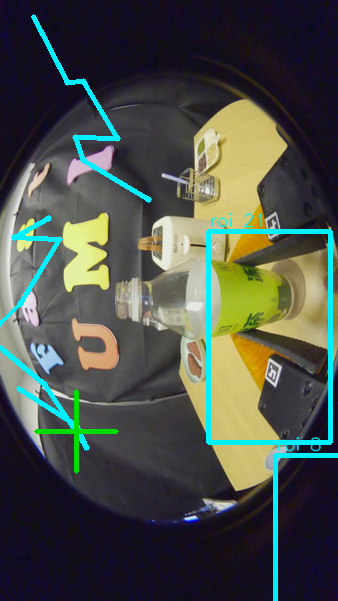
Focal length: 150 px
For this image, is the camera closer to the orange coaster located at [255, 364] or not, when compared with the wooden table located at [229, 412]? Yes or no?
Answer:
yes
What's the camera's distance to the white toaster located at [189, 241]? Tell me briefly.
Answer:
Looks like 30.3 centimetres.
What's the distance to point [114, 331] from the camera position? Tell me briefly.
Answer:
About 63.3 centimetres.
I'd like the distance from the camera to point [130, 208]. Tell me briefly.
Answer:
It's 51.8 centimetres away.
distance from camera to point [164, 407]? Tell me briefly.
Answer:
About 79.0 centimetres.
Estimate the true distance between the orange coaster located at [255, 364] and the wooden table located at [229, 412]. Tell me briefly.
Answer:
33.1 centimetres or so.
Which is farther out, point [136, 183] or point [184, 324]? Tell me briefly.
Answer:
That would be point [136, 183].
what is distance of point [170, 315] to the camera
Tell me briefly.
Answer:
Looks like 9.9 centimetres.
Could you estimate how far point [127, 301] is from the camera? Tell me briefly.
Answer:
The depth is 10.0 centimetres.
